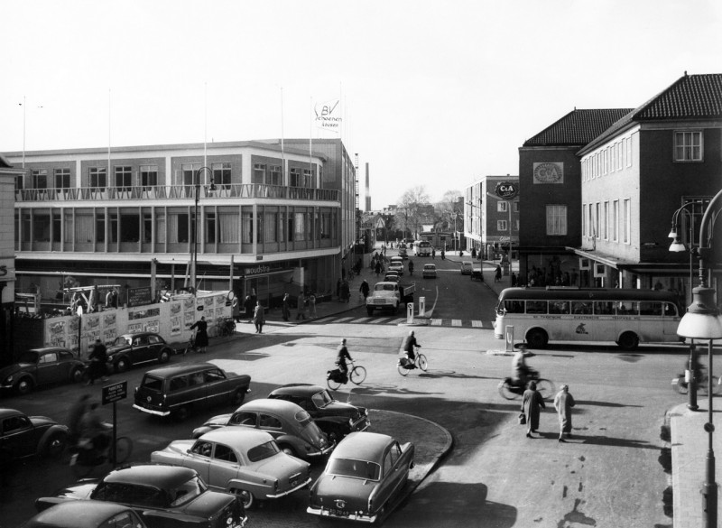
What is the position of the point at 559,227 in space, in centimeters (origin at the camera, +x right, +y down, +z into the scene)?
(1710, -312, 6141)

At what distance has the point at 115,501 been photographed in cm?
1142

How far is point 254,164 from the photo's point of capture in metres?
48.1

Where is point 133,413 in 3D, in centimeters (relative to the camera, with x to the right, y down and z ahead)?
(-646, 425, 2017)

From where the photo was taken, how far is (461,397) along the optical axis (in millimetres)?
21719

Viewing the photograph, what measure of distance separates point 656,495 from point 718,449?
3.04 m

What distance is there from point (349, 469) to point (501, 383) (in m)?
11.5

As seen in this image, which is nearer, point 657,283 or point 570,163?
point 657,283

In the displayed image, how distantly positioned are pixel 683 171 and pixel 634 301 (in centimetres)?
1147

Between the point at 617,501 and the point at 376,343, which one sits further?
the point at 376,343

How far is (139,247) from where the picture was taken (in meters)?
48.5

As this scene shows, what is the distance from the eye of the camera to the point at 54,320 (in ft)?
87.9

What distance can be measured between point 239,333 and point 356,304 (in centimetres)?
1615

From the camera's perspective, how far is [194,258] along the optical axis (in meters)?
40.1

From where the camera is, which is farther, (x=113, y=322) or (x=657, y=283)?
(x=657, y=283)

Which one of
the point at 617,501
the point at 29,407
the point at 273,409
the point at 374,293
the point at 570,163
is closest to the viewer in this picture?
the point at 617,501

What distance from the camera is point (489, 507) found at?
13.2m

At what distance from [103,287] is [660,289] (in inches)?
1180

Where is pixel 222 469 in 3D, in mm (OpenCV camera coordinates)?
(-2613, 3882, 13422)

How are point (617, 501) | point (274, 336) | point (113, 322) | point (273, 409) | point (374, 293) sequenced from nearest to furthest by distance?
1. point (617, 501)
2. point (273, 409)
3. point (113, 322)
4. point (274, 336)
5. point (374, 293)

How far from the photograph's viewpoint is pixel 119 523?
10.0m

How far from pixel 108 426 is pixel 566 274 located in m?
47.5

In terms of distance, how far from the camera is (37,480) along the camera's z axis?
14891 millimetres
